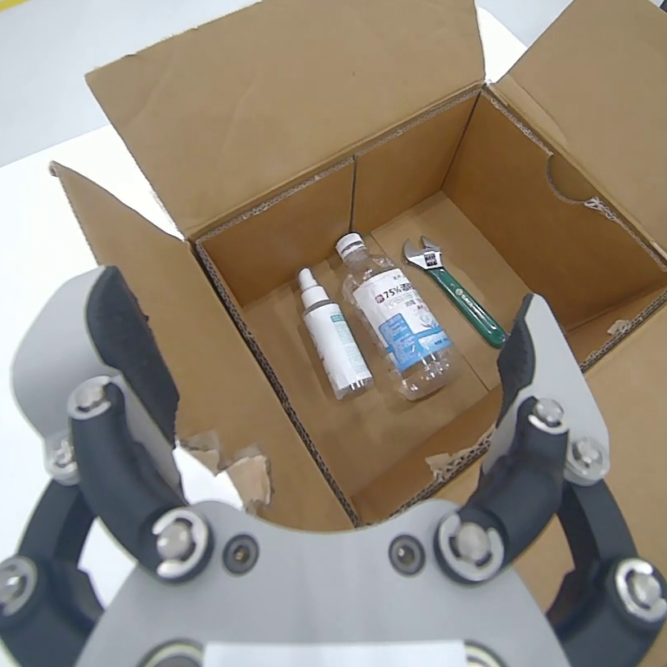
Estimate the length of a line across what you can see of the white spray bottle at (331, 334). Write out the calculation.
Physical size ~ 12.8 cm
Edge pixels: (303, 268), (356, 392)
Size in pixels = sqrt((356 - 303)**2 + (392 - 268)**2) = 135 px
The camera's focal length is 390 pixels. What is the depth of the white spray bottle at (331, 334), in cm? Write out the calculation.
Depth = focal length * physical size / size in pixels = 390 * 12.8 / 135 = 37.0 cm
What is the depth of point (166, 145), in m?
0.243
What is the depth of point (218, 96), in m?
0.246
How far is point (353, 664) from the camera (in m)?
0.046
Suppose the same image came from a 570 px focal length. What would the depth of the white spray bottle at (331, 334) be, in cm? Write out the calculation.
Depth = focal length * physical size / size in pixels = 570 * 12.8 / 135 = 54.0 cm
